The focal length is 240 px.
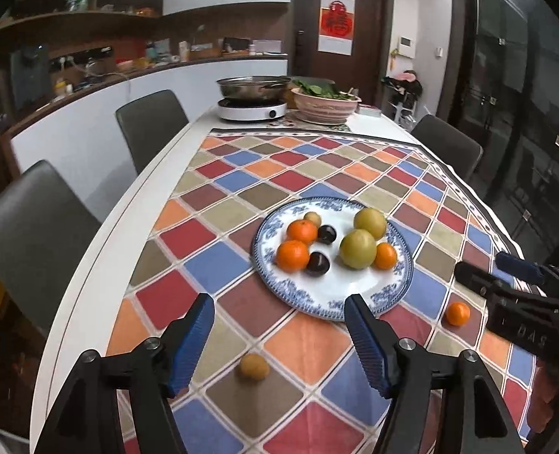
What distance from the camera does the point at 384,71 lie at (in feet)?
5.75

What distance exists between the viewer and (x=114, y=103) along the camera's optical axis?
2.747 feet

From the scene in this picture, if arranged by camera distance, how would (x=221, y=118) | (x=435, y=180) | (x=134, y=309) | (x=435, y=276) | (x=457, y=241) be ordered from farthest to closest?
(x=221, y=118) → (x=435, y=180) → (x=457, y=241) → (x=435, y=276) → (x=134, y=309)

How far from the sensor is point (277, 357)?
8.08 inches

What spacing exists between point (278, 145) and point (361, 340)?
565mm

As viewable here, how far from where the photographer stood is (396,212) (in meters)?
0.39

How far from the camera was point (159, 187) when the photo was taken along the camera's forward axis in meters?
0.43

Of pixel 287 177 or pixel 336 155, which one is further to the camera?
pixel 336 155

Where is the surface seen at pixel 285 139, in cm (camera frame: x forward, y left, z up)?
(62.0, -1.5, 24.0)

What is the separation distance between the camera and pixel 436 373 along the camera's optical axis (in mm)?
57

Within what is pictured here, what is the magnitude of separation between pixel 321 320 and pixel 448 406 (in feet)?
0.64

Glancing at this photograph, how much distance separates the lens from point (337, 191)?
0.43 m

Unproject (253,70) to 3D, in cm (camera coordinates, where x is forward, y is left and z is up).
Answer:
(155.3, 20.4, 122.9)

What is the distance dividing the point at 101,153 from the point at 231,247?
97.7cm

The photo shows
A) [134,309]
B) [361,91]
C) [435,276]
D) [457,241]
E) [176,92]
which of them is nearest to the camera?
[134,309]

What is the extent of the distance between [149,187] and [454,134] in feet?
3.18

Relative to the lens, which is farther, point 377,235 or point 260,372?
point 377,235

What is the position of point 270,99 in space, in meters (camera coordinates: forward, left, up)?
(0.709, 0.029, 0.426)

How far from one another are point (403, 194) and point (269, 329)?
0.38m

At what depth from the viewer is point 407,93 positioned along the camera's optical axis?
5.293 ft

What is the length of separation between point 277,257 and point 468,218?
1.440ft

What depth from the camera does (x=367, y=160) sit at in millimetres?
549
